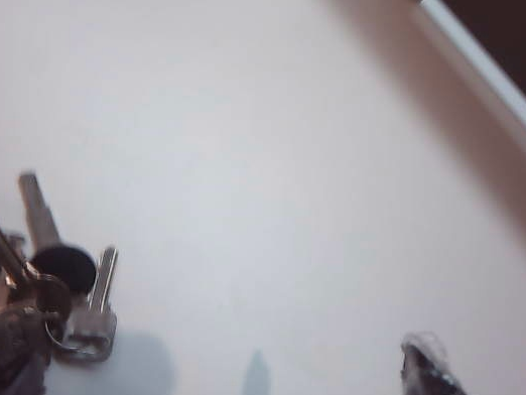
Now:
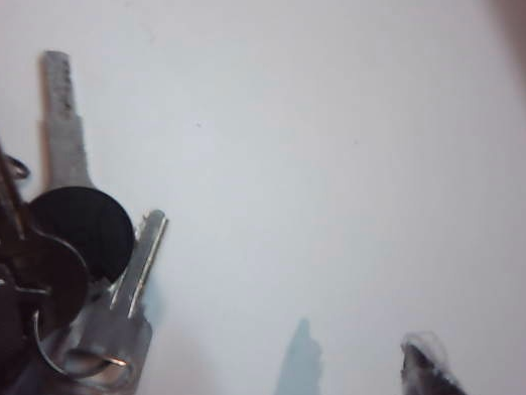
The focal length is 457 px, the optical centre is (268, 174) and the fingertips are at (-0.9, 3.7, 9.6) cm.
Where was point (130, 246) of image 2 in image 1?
[93, 270]
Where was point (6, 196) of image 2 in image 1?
[15, 261]
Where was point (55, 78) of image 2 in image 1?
[29, 188]
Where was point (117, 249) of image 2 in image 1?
[86, 275]
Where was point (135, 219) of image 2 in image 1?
[96, 254]
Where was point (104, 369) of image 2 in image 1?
[91, 343]
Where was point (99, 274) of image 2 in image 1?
[77, 290]
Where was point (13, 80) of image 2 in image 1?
[5, 193]
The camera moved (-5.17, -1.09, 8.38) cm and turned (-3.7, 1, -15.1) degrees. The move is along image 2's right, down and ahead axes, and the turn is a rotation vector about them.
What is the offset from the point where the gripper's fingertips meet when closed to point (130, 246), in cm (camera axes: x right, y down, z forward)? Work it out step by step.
In image 1: (93, 270)
Lens distortion: small
With the camera's turn undone = (93, 270) rotated by (3.7, -1, 15.1) degrees = (70, 191)
Disparity in x = 70 − 130 = -60 px
Pixels from centre = 70 − 268 = -198 px
Depth = (focal length × move right − pixels from centre × move ahead) ÷ disparity = (457 × (-5.17) − (-198) × 8.38) ÷ (-60) = (-2362.69 − (-1659.24)) ÷ (-60) = -703.45 ÷ (-60) = 11.7 cm
Right of the camera = (x − centre x) × depth ÷ focal length = (130 − 268) × 11.7 ÷ 457 = -3.5 cm
Down from the camera = (y − centre y) × depth ÷ focal length = (246 − 174) × 11.7 ÷ 457 = 1.8 cm
Offset = (right, down, depth) − fingertips = (-3.5, 1.8, 11.7) − (-0.9, 3.7, 9.6) = (-2.6, -1.9, 2.1) cm
Between the fingers? no
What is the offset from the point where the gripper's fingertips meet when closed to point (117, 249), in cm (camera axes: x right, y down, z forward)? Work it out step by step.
In image 1: (86, 275)
Lens distortion: small
With the camera's turn undone = (86, 275) rotated by (3.7, -1, 15.1) degrees = (62, 194)
Disparity in x = 62 − 117 = -55 px
Pixels from centre = 62 − 268 = -206 px
Depth = (focal length × move right − pixels from centre × move ahead) ÷ disparity = (457 × (-5.17) − (-206) × 8.38) ÷ (-55) = (-2362.69 − (-1726.28)) ÷ (-55) = -636.41 ÷ (-55) = 11.6 cm
Right of the camera = (x − centre x) × depth ÷ focal length = (117 − 268) × 11.6 ÷ 457 = -3.8 cm
Down from the camera = (y − centre y) × depth ÷ focal length = (249 − 174) × 11.6 ÷ 457 = 1.9 cm
Offset = (right, down, depth) − fingertips = (-3.8, 1.9, 11.6) − (-0.9, 3.7, 9.6) = (-2.9, -1.8, 2.0) cm
Between the fingers? no
